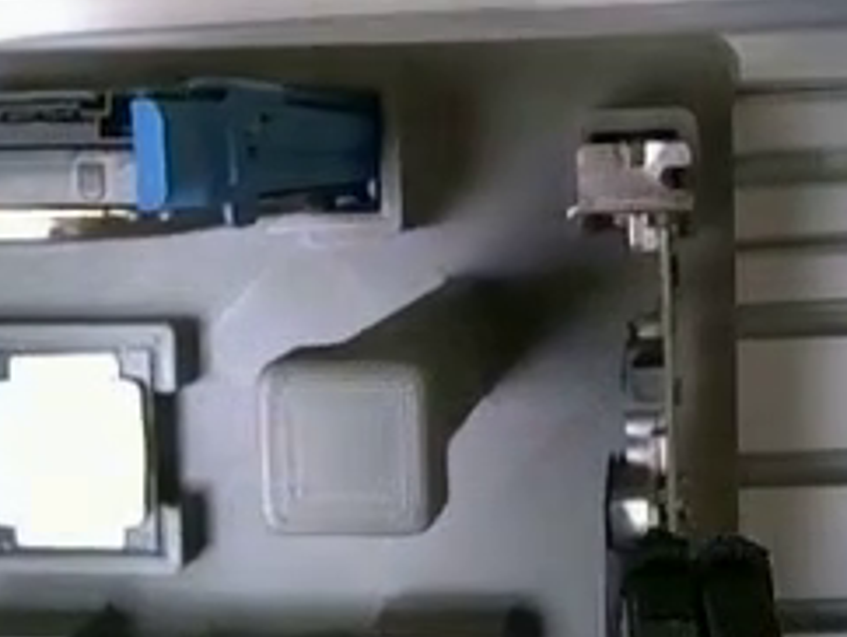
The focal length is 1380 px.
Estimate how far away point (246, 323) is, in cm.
35.7
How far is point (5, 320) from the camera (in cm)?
36.0
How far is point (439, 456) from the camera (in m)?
0.221
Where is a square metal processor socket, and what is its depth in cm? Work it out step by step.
Pixel: (75, 397)
Opposite edges: (78, 325), (82, 563)
Apparent span = √((82 - 78)² + (563 - 325)²) = 238 px
True span ≈ 6.1 cm
Depth = focal length · true span / apparent span = 1380 · 6.1 / 238 = 35.4 cm
